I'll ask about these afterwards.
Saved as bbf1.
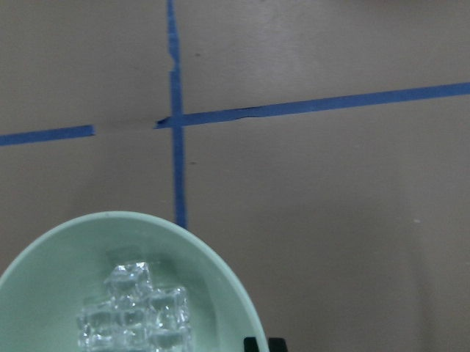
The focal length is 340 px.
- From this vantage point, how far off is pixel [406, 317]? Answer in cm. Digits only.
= 24.9
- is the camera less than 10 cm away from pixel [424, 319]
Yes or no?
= No.
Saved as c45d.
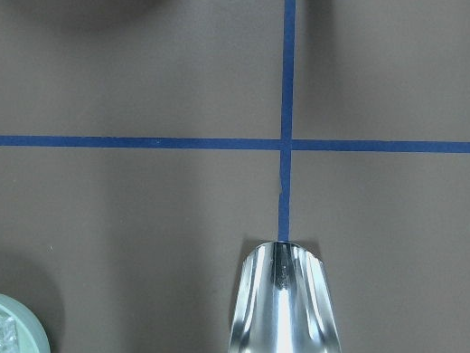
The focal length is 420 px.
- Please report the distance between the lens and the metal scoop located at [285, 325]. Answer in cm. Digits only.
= 36.6
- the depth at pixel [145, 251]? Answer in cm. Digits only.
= 39.0
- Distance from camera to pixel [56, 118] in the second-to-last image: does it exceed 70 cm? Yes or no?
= No.
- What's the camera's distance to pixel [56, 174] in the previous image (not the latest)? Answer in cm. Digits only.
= 28.7
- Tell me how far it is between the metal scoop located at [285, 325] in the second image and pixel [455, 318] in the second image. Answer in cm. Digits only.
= 15.6
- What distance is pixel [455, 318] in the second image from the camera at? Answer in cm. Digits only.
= 38.5
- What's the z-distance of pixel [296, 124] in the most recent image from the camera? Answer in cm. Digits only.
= 38.2
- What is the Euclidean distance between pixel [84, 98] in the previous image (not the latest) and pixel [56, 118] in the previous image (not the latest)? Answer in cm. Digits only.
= 2.9
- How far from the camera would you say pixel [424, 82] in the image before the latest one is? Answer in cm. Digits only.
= 27.6
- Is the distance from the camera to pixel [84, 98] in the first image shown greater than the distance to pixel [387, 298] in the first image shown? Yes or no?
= Yes.
